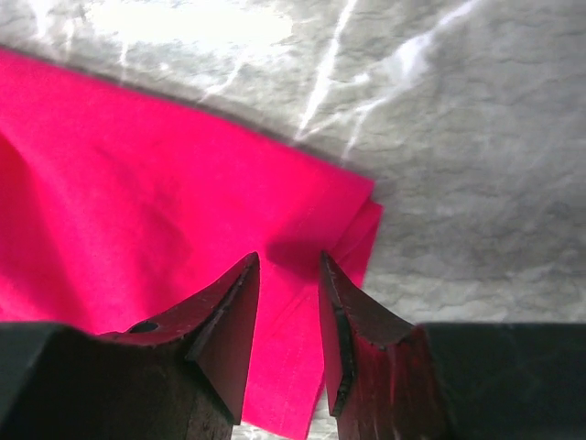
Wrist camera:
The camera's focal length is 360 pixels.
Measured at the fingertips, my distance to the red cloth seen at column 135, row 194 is 7.4 centimetres.
